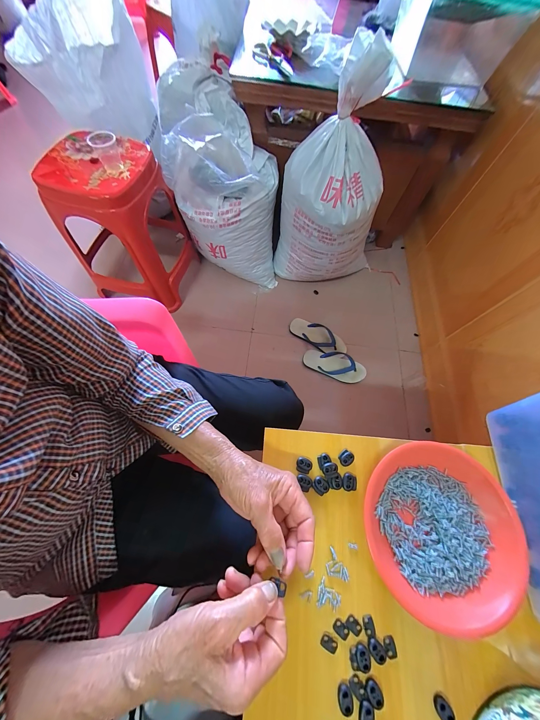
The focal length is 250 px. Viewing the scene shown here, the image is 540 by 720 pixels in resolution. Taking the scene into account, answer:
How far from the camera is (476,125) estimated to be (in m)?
0.759

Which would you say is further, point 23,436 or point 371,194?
point 371,194

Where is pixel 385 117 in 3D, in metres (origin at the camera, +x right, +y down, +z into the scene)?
(0.341, -0.719, 0.733)

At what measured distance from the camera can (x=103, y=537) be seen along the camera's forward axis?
334 millimetres

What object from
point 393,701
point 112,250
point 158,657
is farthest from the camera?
point 112,250

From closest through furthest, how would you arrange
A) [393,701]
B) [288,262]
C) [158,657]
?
[158,657], [393,701], [288,262]

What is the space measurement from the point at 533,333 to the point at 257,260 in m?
0.830

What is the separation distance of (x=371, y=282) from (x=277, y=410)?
35.18 inches

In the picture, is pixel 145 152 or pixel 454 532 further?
pixel 145 152

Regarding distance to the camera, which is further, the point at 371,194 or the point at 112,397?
the point at 371,194

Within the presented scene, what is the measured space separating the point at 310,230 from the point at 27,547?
35.20 inches

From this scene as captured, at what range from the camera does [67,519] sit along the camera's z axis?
29.3 centimetres

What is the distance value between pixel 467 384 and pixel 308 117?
106.8 cm

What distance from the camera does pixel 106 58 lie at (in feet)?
2.105

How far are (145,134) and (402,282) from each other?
1.086m

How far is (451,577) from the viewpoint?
0.967ft

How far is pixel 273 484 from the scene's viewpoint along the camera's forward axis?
11.03 inches

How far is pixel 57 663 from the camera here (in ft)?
0.714

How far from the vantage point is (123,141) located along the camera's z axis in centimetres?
66.7

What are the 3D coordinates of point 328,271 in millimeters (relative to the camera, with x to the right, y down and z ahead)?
(226, -339, 951)

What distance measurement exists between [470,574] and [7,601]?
23.26 inches

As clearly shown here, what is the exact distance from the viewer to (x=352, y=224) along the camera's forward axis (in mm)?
741

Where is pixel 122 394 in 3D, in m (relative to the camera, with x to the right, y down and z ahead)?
(-0.202, 0.047, 0.339)
